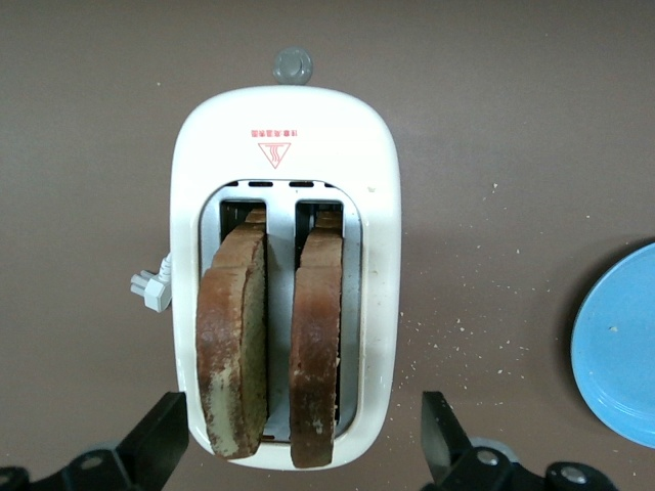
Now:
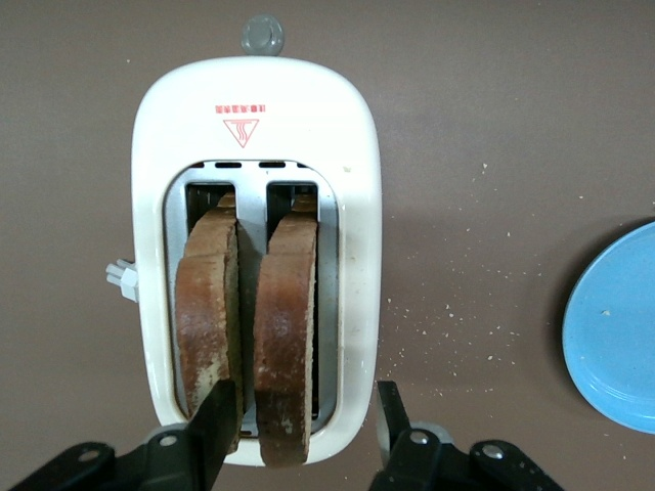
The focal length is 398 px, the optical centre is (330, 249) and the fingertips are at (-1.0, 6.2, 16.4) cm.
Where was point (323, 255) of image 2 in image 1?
[347, 268]
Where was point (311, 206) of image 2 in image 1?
[334, 222]
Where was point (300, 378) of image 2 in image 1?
[332, 381]
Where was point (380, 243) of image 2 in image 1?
[399, 258]
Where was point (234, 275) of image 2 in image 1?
[259, 286]
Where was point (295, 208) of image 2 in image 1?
[319, 224]
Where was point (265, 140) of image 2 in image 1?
[296, 162]
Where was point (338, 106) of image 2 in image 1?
[364, 132]
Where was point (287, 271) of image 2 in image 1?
[320, 283]
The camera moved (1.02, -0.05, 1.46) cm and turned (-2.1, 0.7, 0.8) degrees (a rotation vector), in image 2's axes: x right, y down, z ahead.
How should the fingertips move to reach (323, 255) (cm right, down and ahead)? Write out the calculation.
Match in image 1: (347, 268)
Lens distortion: small
Corrected for the turn = (347, 268) rotated by (2.1, -0.7, -0.8) degrees = (342, 253)
Shift in x = 342 − 323 = 19 px
Pixels from centre = 342 − 330 = 12 px
Depth = (focal length × move right − pixels from centre × move ahead) / shift = (398 × 1.02 − 12 × 1.46) / 19 = (405.96 − 17.52) / 19 = 388.44 / 19 = 20.4 cm
Right of the camera = (x − centre x) × depth / focal length = (323 − 330) × 20.4 / 398 = -0.4 cm
Down from the camera = (y − centre y) × depth / focal length = (255 − 249) × 20.4 / 398 = 0.3 cm
From the fingertips = (right, down, depth) − fingertips = (-0.4, 0.3, 20.4) − (-1.0, 6.2, 16.4) = (0.6, -5.9, 4.0) cm
If I closed now, would that point be between the fingertips? no
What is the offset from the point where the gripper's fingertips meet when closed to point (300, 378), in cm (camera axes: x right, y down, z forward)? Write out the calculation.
Match in image 1: (332, 381)
Lens distortion: small
Corrected for the turn = (332, 381) rotated by (2.1, -0.7, -0.8) degrees = (329, 365)
Shift in x = 329 − 300 = 29 px
Pixels from centre = 329 − 330 = -1 px
Depth = (focal length × move right − pixels from centre × move ahead) / shift = (398 × 1.02 − (-1) × 1.46) / 29 = (405.96 − (-1.46)) / 29 = 407.42 / 29 = 14.0 cm
Right of the camera = (x − centre x) × depth / focal length = (300 − 330) × 14.0 / 398 = -1.1 cm
Down from the camera = (y − centre y) × depth / focal length = (378 − 249) × 14.0 / 398 = 4.5 cm
From the fingertips = (right, down, depth) − fingertips = (-1.1, 4.5, 14.0) − (-1.0, 6.2, 16.4) = (-0.1, -1.7, -2.4) cm
If I closed now, would that point be between the fingertips? no
